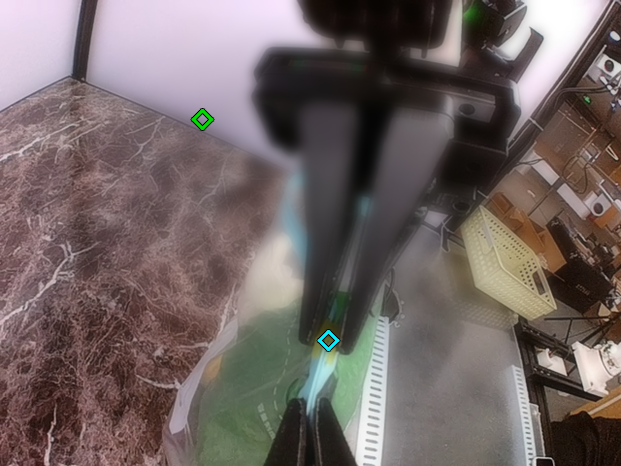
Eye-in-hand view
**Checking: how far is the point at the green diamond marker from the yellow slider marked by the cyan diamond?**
Roughly 706 mm.

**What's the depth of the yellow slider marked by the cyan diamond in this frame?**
The depth is 106 mm.

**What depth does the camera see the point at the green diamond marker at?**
Roughly 702 mm from the viewpoint.

